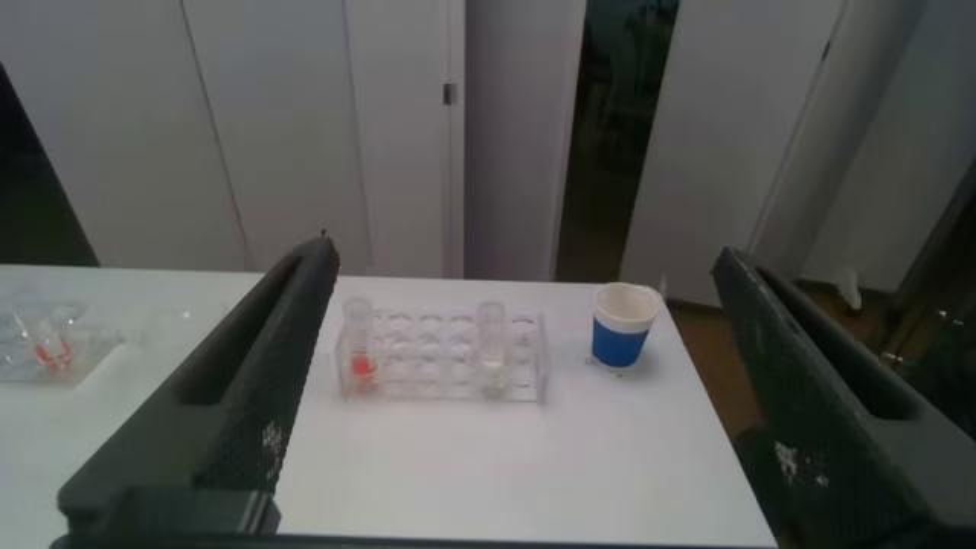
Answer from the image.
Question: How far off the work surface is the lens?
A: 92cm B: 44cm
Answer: B: 44cm

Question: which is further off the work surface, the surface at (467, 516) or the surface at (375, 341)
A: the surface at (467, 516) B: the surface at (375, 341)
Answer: B: the surface at (375, 341)

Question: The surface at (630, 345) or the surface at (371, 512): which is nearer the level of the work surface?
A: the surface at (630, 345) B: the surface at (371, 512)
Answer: B: the surface at (371, 512)

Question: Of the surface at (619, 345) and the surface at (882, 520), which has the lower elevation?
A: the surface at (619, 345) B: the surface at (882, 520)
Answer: A: the surface at (619, 345)

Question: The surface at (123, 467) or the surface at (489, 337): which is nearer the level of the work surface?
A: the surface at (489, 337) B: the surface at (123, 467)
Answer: A: the surface at (489, 337)

